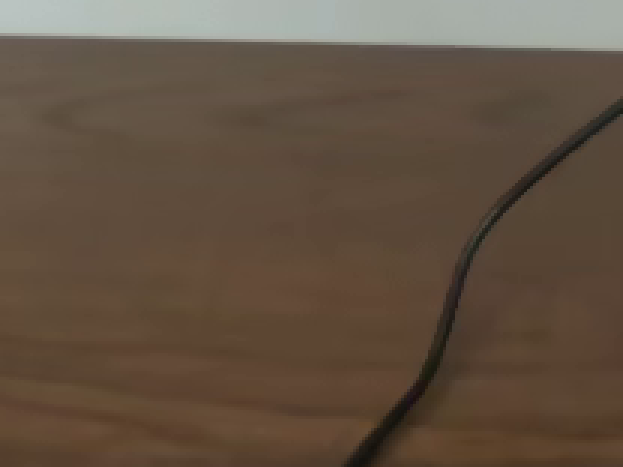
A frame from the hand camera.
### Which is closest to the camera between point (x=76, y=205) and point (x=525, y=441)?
point (x=525, y=441)

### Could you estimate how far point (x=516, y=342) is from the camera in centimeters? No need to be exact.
37

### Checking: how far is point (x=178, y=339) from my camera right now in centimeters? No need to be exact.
39

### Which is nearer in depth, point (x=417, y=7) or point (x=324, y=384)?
point (x=324, y=384)

